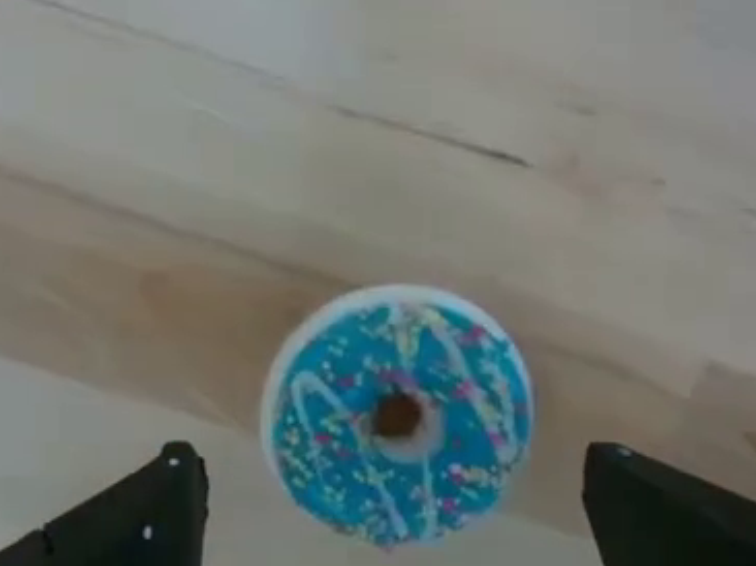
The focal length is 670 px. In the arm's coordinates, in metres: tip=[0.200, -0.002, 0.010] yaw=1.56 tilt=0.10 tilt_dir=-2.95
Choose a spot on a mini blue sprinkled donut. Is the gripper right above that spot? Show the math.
Mini blue sprinkled donut: pixel (397, 416)
Spot straight below the gripper: (393, 457)
Offset right in the image ~ 0.001 m
Offset up in the image ~ 0.007 m
Image right, in the arm's axes = (cos(yaw), sin(yaw)) = (cos(1.56), sin(1.56)) = (0.011, 1.000)
Image up, in the arm's axes = (-sin(yaw), cos(yaw)) = (-1.000, 0.011)
Move = offset right * image right + offset up * image up = 0.001 * (0.011, 1.000) + 0.007 * (-1.000, 0.011) = (-0.007, 0.001) m
Target = tip + move = (0.200, -0.002) + (-0.007, 0.001) = (0.193, -0.001) m
Distance to move = sqrt((-0.007)**2 + 0.001**2) = 0.007 m
Lined up (within 0.02 m)? 0.007 < 0.02, so yes
